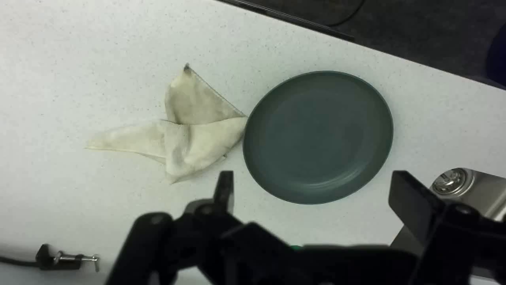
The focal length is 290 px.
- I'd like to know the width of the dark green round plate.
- approx. 256 millimetres
